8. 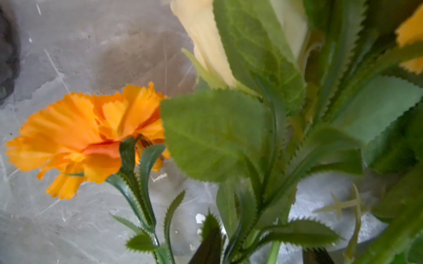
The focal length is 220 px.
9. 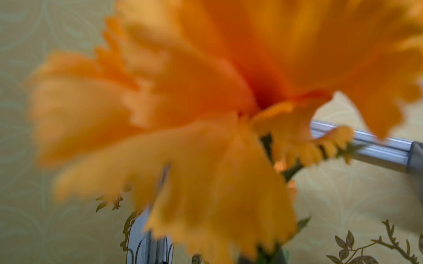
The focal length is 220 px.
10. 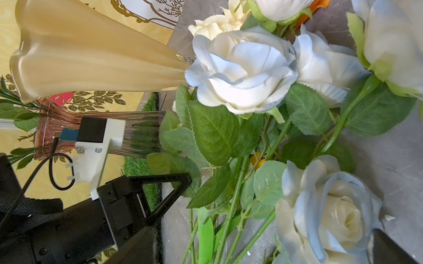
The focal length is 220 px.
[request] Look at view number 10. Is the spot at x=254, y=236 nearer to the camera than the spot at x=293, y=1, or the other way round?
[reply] The spot at x=293, y=1.
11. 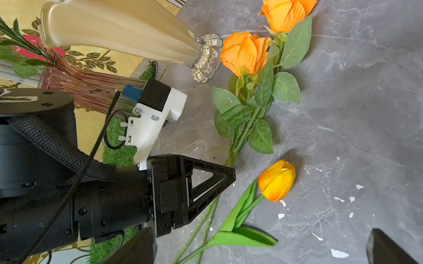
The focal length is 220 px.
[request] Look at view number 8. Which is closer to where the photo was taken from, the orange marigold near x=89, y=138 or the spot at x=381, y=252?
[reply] The spot at x=381, y=252.
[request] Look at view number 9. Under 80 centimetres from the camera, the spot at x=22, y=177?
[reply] Yes.
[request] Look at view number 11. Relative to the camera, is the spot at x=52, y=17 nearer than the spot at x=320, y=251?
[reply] No.
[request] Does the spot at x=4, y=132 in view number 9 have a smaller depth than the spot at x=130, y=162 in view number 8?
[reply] No.
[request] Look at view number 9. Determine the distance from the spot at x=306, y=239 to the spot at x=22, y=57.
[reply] 51.1 centimetres.
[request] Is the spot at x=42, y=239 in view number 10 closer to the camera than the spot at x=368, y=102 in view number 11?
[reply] No.
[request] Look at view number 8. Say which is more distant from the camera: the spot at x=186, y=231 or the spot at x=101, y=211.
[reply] The spot at x=101, y=211.
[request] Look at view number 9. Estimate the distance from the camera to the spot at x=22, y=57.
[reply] 37.7 centimetres.
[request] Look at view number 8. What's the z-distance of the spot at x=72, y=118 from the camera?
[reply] 11.6 centimetres.
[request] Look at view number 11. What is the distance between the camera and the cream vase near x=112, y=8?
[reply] 30.2 centimetres.
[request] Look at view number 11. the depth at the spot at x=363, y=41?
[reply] 19.9 centimetres.
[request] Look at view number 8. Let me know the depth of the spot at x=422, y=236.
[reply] 7.3 centimetres.
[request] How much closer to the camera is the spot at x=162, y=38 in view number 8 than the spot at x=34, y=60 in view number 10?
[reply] 12.1 centimetres.
